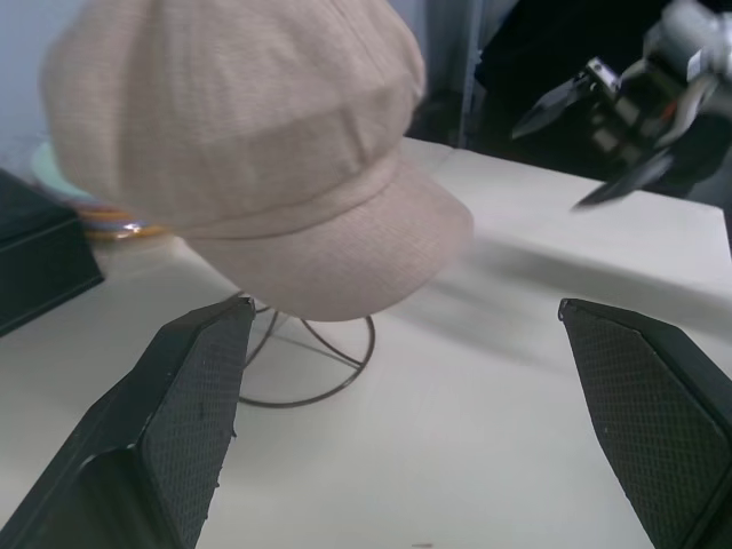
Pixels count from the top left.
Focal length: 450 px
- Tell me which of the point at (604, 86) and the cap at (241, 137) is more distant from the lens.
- The point at (604, 86)
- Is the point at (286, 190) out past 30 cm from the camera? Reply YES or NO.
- NO
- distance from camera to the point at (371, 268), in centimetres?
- 20.2 cm
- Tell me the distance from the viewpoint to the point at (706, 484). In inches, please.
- 2.4 in
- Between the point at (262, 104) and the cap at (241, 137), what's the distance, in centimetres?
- 1.3 cm
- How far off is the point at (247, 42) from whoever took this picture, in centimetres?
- 15.2 cm
